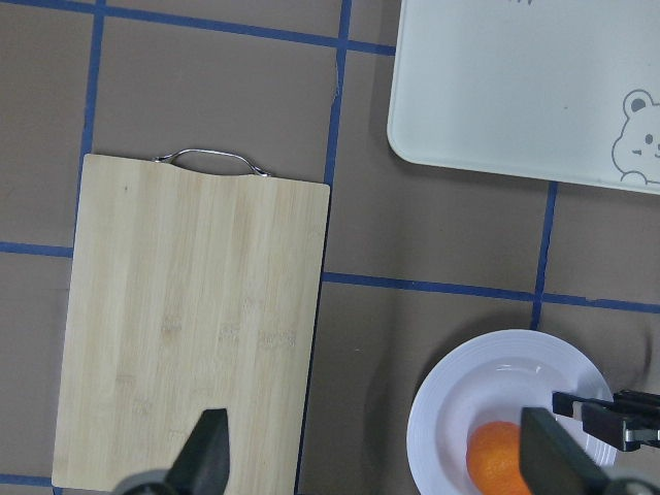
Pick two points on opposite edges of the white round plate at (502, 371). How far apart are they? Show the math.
Real size ≈ 20.6 cm
Opposite edges: (409, 463), (572, 346)
Size in the image = sqrt((572 - 409)^2 + (463 - 346)^2) = 201 px
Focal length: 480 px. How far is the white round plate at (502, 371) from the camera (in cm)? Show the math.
Depth = focal length * real size / size in the image = 480 * 20.6 / 201 = 49.2 cm
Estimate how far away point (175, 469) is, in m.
0.114
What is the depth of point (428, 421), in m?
0.487
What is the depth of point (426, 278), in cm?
51.2
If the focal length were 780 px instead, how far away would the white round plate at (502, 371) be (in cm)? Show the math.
Depth = focal length * real size / size in the image = 780 * 20.6 / 201 = 79.9 cm
